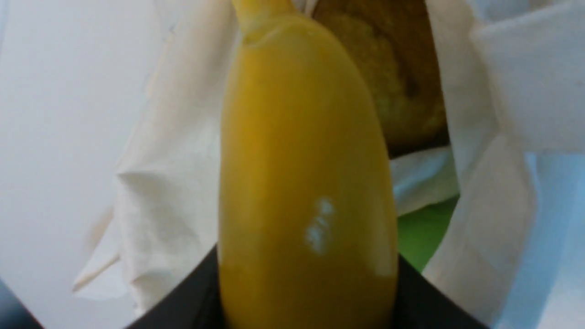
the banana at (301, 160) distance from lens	0.08 m
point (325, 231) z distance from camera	0.08 m
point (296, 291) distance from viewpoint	0.08 m
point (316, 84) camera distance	0.08 m
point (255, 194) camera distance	0.08 m
